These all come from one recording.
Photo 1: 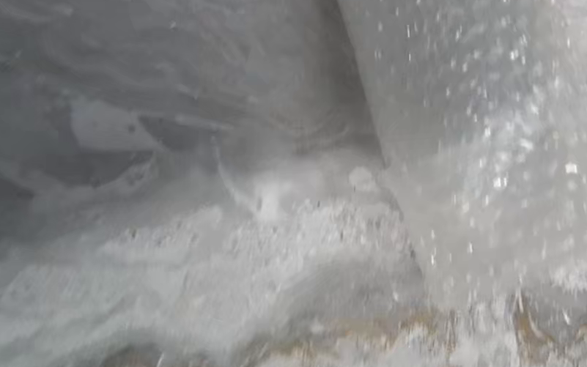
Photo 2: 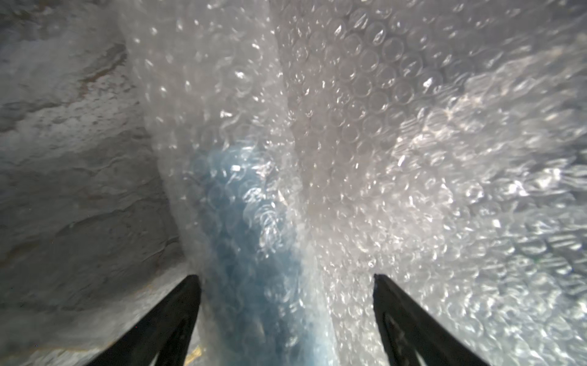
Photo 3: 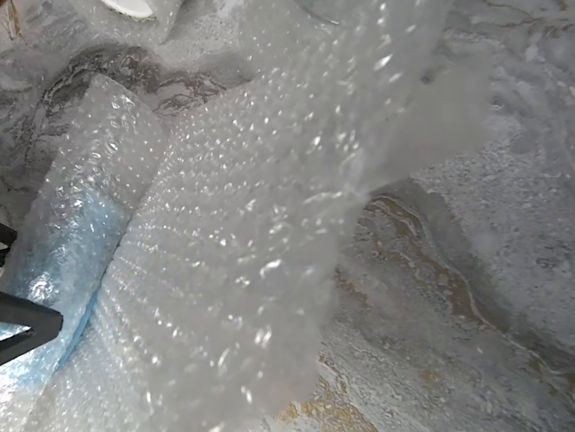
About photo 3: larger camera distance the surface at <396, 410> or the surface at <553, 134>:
The surface at <553, 134>
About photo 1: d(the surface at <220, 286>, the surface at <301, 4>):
13.4 centimetres
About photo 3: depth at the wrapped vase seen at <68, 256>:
21.7 centimetres
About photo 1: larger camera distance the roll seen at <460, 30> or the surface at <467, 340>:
The surface at <467, 340>
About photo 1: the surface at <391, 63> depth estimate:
19.8 centimetres
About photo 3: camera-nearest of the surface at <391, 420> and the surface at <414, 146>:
The surface at <391, 420>
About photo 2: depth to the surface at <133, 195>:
11.4 centimetres
